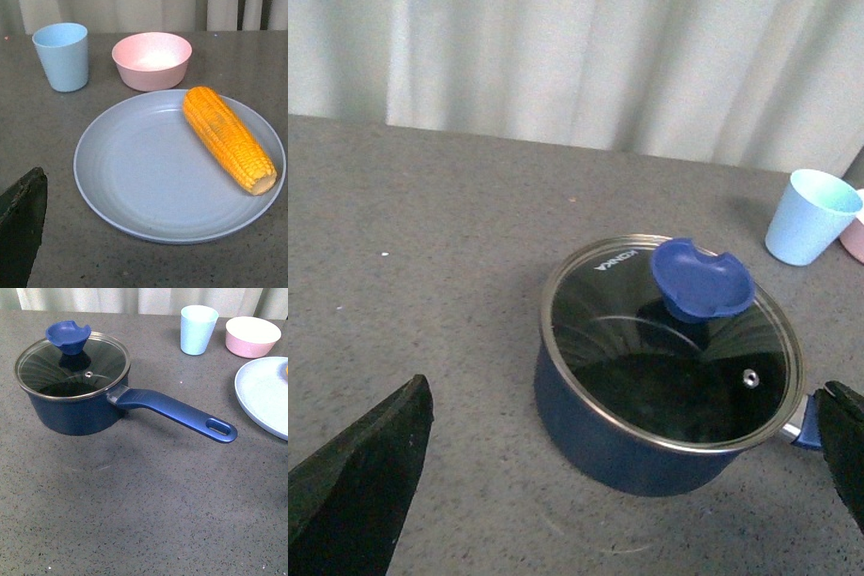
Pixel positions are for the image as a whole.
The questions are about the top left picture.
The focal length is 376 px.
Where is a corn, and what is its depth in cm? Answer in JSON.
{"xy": [228, 137], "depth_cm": 39.7}
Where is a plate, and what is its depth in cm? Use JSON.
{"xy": [142, 177], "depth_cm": 40.6}
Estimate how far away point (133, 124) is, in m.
0.472
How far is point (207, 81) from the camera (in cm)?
57.5
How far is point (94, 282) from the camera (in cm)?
31.3
